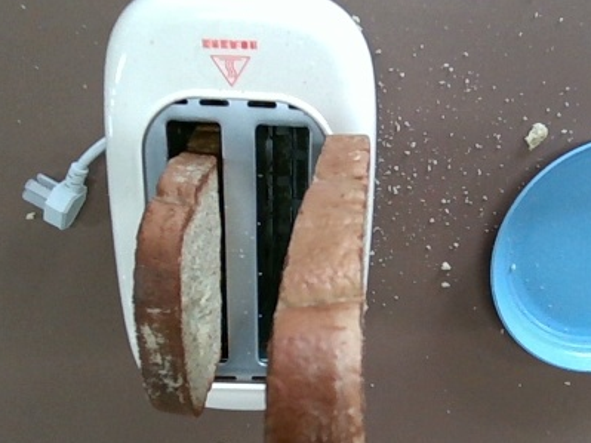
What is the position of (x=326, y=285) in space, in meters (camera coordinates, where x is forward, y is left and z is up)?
(0.119, -0.007, -0.013)

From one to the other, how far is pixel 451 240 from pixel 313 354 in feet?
1.192

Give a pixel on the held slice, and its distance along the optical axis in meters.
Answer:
(320, 348), 0.105 meters

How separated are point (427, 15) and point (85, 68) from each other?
9.47 inches

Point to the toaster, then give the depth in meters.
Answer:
(246, 37), 0.257 meters

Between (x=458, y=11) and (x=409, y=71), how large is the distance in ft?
0.170

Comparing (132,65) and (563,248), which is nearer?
(132,65)

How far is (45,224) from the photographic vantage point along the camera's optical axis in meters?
0.457

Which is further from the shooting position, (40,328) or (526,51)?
(40,328)

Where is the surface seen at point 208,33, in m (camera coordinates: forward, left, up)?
(0.257, 0.037, 0.080)

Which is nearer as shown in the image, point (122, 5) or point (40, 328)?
point (122, 5)

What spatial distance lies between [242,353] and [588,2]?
1.097 feet

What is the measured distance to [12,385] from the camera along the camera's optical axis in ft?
1.650

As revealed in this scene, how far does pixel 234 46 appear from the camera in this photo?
0.258 metres

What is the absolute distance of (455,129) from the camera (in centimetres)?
42.2

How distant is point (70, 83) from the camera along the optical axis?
16.77 inches

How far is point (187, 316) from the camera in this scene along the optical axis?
229 mm

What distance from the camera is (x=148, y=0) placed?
26.0cm

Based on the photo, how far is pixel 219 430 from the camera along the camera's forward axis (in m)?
0.509
